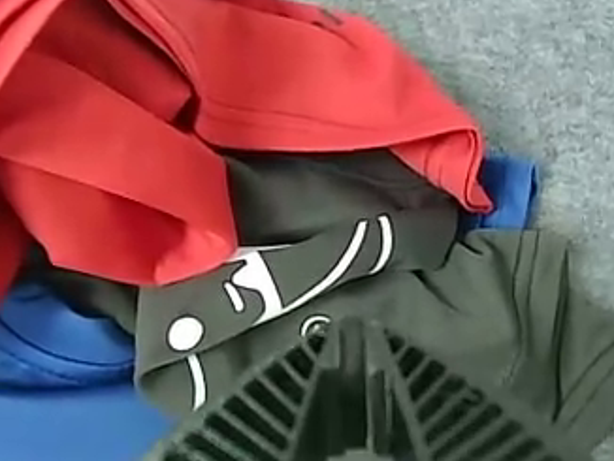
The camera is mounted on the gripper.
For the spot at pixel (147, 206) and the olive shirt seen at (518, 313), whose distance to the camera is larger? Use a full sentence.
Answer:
Of the spot at pixel (147, 206) and the olive shirt seen at (518, 313), the one farther from the camera is the olive shirt seen at (518, 313).
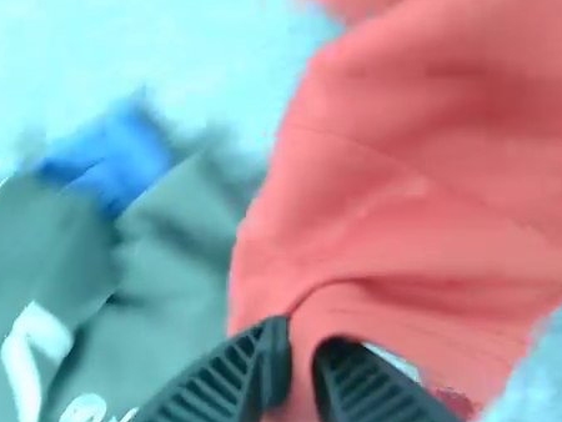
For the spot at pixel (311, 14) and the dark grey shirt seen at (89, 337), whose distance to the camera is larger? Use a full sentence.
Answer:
Of the spot at pixel (311, 14) and the dark grey shirt seen at (89, 337), the one farther from the camera is the spot at pixel (311, 14).
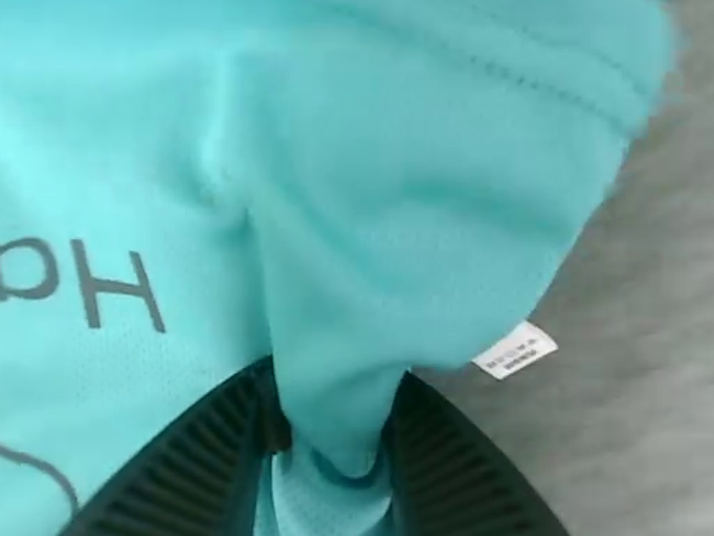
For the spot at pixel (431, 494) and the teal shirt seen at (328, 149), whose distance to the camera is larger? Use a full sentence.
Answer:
Of the spot at pixel (431, 494) and the teal shirt seen at (328, 149), the one farther from the camera is the teal shirt seen at (328, 149).
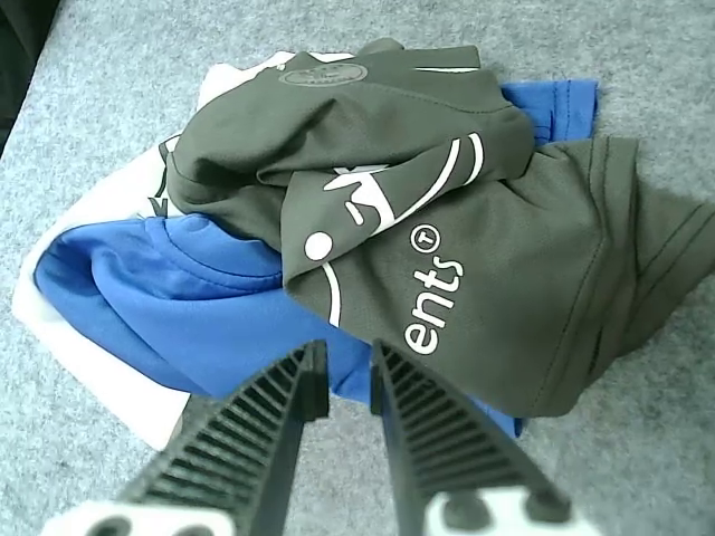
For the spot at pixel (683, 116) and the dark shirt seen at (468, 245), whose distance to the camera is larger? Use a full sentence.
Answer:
Of the spot at pixel (683, 116) and the dark shirt seen at (468, 245), the one farther from the camera is the spot at pixel (683, 116).
